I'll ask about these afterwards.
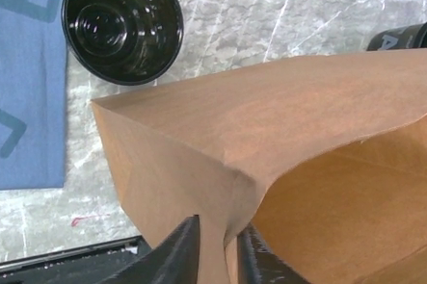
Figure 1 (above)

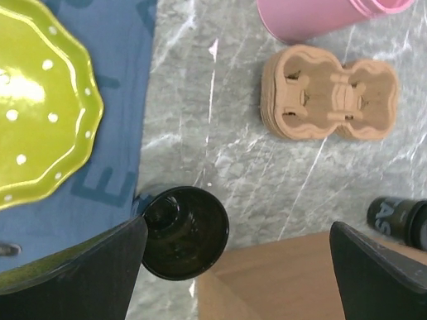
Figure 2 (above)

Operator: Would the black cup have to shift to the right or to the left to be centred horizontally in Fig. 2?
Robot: left
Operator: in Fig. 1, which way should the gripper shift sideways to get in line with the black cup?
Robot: left
